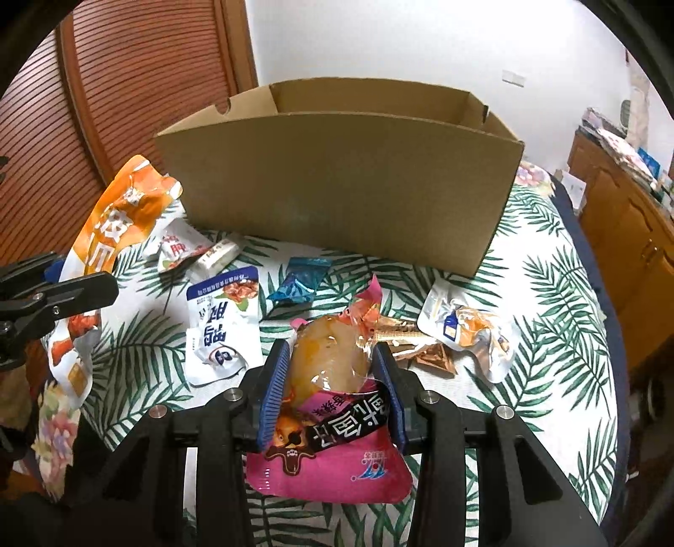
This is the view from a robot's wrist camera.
For the log: distance between the pink pouch at (333, 421) and point (341, 280)? (in centimeters) A rough figure will do. Digits only.
13

Which of the two, the cardboard box at (337, 189) or the pink pouch at (333, 421), is further from the camera?
cardboard box

Distance between the cardboard box at (337, 189) and point (319, 383) please
(in centimeters) A rough figure will do. Digits only.
13

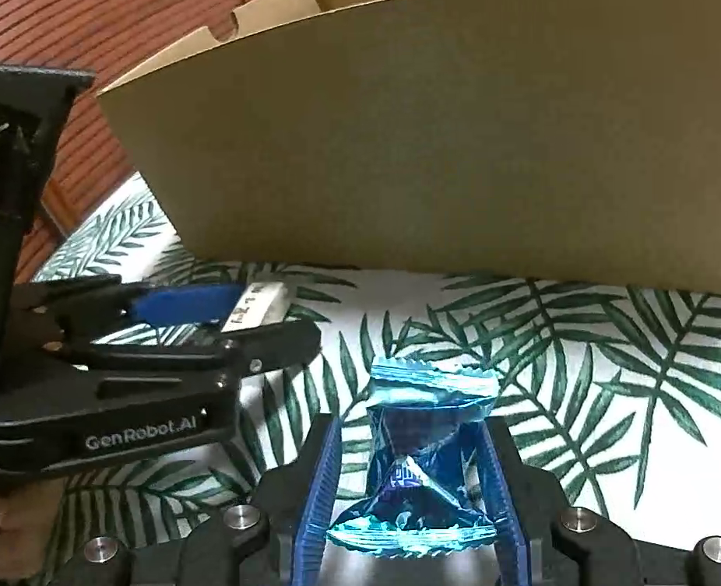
For the log: distance between point (96, 145) and the white bar at (260, 305)? (in centimeters) A rough figure will do. Digits only.
77

Which of the two, the box at (458, 138) or the crumpled blue snack packet at (420, 464), is further from the camera?
box

Distance between the crumpled blue snack packet at (420, 464) and the box at (458, 138) please
(in centimeters) A rough figure will do. Digits only.
11

